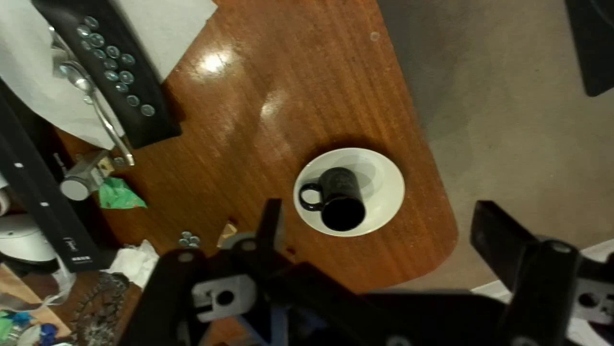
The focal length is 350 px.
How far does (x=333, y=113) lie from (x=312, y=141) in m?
0.069

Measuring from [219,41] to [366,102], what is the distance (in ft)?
0.880

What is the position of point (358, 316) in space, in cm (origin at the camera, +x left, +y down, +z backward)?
(-1.1, 3.1, -7.6)

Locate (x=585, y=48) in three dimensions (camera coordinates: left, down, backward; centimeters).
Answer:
(-113.5, -51.5, -144.8)

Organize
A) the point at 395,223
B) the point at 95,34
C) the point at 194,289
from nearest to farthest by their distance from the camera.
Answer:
the point at 194,289
the point at 95,34
the point at 395,223

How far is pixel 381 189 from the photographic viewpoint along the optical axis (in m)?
0.721

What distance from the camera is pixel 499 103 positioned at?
61.70 inches

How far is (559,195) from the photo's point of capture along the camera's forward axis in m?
1.872

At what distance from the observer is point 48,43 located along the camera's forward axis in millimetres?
556

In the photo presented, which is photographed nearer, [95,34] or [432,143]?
[95,34]

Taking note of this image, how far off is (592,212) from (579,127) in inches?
23.54

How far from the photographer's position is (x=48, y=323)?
82.2 cm

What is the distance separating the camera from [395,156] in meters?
0.695

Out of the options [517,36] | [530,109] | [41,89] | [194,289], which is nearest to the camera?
[194,289]

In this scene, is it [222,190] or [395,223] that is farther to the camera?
[395,223]

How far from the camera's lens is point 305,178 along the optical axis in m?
0.693

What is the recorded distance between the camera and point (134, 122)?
617 mm

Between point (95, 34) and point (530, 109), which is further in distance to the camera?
point (530, 109)

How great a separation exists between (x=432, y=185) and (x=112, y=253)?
70.8cm

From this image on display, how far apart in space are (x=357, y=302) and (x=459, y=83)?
161.8 centimetres

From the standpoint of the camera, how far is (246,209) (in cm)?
75.7

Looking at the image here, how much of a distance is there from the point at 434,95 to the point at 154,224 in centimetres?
125.3

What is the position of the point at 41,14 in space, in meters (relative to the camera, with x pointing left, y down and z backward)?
(0.391, -0.232, -0.514)
